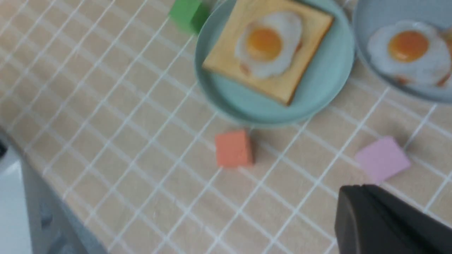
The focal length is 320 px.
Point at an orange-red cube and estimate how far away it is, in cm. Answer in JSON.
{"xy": [233, 142], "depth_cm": 35.5}
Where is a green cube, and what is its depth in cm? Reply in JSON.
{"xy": [189, 12], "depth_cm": 40.8}
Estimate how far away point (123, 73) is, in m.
0.452
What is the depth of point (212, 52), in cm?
38.4
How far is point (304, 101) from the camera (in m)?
0.375
